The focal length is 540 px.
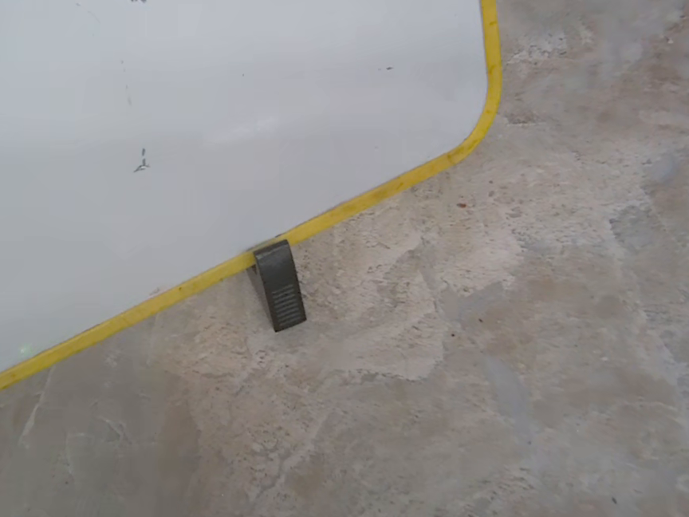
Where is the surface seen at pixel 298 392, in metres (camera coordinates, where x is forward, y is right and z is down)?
(0.186, -0.018, 0.043)

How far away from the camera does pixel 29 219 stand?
0.150 m

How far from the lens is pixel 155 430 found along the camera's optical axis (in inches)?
6.98

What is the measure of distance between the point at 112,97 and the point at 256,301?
0.089 meters

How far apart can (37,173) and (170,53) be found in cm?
5.3

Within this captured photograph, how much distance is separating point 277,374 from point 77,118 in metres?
0.104

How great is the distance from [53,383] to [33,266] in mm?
51

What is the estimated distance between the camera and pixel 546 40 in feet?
0.918

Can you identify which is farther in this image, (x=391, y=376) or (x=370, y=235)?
(x=370, y=235)

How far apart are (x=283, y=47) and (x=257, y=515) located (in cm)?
13.9

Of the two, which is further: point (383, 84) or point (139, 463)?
point (383, 84)

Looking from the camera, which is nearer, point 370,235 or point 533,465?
point 533,465

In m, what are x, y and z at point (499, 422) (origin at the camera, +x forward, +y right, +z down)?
(0.185, 0.046, 0.048)

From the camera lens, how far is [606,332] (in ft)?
0.663

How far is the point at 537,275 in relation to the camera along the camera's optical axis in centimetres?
21.2

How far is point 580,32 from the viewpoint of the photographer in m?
0.282

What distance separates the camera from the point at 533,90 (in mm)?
262

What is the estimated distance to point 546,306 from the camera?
0.206 metres

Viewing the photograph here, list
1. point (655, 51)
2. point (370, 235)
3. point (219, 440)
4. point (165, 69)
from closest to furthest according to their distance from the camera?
1. point (165, 69)
2. point (219, 440)
3. point (370, 235)
4. point (655, 51)

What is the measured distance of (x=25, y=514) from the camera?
0.161 meters

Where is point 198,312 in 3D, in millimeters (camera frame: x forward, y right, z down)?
(200, -58, 20)

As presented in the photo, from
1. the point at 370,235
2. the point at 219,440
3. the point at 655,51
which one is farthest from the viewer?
the point at 655,51

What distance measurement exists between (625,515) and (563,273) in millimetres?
74
